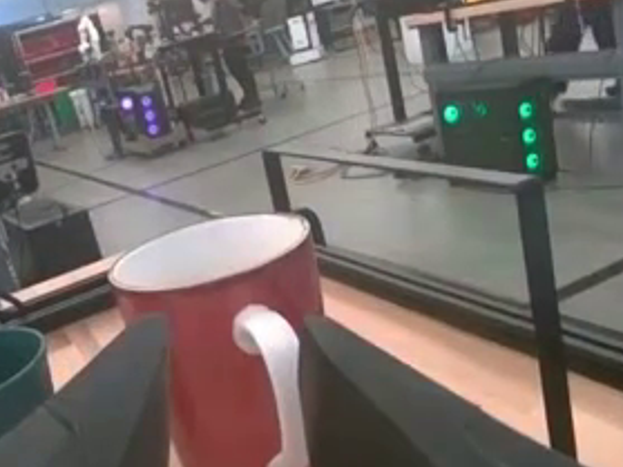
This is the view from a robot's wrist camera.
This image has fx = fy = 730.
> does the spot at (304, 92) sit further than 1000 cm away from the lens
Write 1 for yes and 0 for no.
0
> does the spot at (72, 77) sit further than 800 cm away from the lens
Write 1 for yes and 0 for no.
0
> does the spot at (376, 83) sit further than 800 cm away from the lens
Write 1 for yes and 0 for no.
0
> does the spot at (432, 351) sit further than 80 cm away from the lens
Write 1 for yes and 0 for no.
0
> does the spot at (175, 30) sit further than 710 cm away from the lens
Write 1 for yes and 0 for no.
0
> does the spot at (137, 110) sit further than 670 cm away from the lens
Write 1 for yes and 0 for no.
0
